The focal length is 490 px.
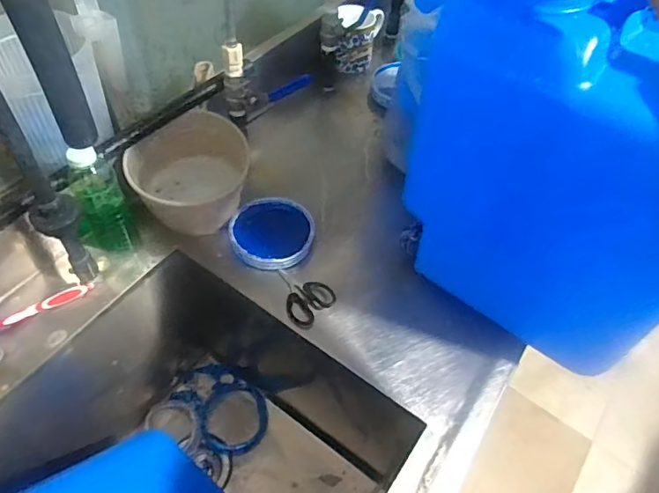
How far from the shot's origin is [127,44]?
2.435ft

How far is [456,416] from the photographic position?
1.960 feet

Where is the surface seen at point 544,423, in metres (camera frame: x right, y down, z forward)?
(0.656, 0.540, 1.498)

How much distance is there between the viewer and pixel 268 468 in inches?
34.90

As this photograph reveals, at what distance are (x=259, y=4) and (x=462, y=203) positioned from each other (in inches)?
24.50

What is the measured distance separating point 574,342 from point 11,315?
691 mm

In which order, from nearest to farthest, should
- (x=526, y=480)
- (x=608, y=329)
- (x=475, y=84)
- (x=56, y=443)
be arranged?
(x=475, y=84)
(x=608, y=329)
(x=56, y=443)
(x=526, y=480)

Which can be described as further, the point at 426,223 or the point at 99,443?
the point at 99,443

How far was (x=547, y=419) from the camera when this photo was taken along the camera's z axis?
149.9 cm

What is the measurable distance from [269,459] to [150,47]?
736 millimetres

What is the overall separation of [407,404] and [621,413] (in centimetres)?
113.9

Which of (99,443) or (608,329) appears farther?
(99,443)

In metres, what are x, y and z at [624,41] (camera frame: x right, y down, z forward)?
(0.255, -0.178, 0.425)

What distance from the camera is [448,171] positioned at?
545 millimetres

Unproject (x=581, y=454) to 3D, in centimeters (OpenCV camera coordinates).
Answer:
(73.8, 61.1, 143.8)

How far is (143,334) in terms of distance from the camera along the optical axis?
913 mm

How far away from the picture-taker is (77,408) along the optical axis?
816 mm

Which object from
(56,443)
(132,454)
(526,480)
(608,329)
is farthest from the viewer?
(526,480)

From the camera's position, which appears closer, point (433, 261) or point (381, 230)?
point (433, 261)

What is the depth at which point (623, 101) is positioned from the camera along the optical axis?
15.69 inches

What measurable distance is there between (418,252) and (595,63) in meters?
0.323

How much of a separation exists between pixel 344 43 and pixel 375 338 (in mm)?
590

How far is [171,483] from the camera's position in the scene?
2.146 ft
